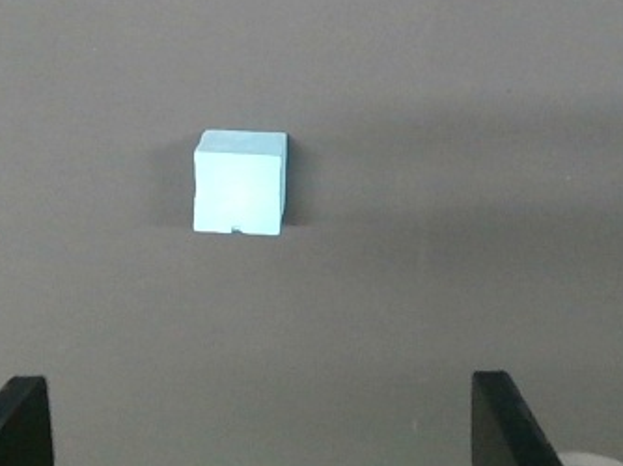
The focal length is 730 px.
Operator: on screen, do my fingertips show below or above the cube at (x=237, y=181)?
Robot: below
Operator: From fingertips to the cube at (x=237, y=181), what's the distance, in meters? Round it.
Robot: 0.33m
